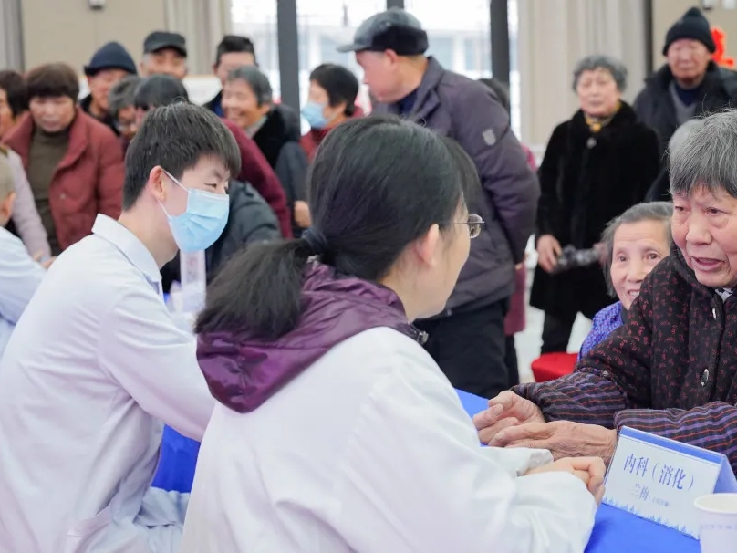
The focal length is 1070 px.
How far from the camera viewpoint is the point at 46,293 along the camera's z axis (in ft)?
6.47

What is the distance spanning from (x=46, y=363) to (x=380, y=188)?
2.93 ft

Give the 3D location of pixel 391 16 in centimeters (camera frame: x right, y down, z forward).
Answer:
(7, -82, 340)

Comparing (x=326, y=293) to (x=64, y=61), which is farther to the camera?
(x=64, y=61)

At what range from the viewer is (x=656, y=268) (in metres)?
2.08

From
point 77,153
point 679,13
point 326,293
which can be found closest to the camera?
point 326,293

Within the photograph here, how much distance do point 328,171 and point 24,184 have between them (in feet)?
11.1

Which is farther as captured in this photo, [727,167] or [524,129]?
[524,129]

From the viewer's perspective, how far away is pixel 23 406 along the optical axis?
1.94m

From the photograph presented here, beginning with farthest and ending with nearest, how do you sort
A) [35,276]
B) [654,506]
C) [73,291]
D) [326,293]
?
[35,276], [73,291], [654,506], [326,293]

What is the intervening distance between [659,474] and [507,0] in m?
7.80

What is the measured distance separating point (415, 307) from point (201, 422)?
0.64 metres

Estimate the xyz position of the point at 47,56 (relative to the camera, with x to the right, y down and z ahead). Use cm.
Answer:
(-219, -151, 739)

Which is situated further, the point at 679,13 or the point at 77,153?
the point at 679,13

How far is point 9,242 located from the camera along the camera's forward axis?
2992 millimetres

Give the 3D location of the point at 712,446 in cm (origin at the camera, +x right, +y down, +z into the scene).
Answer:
(54, 27, 168)

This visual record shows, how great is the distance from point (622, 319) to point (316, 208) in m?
1.44

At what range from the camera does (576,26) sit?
28.3ft

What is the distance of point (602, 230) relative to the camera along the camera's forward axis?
4.56 meters

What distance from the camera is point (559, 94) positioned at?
865 cm

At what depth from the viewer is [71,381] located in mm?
1931

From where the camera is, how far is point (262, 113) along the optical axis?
14.9ft

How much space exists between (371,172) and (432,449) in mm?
357
